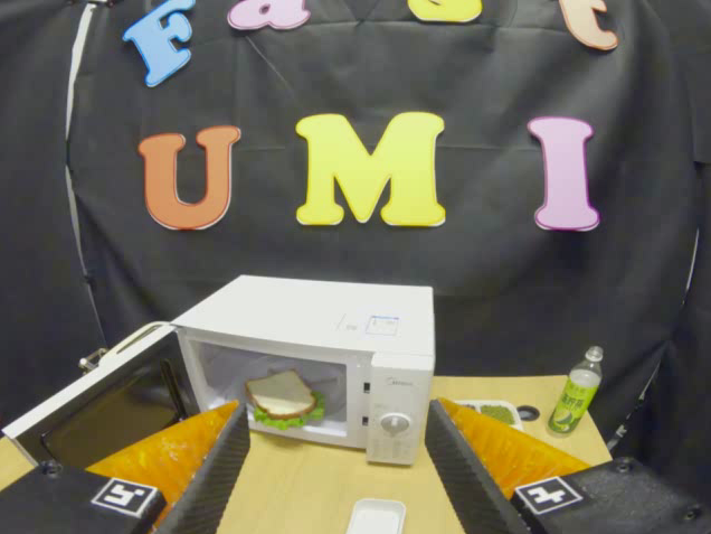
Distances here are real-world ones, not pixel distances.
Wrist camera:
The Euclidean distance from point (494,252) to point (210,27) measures 40.9 in.
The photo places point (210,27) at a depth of 29.3 in.
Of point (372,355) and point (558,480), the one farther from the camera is point (372,355).
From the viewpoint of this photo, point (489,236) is 31.3 in away.
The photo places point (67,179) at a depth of 33.2 in.
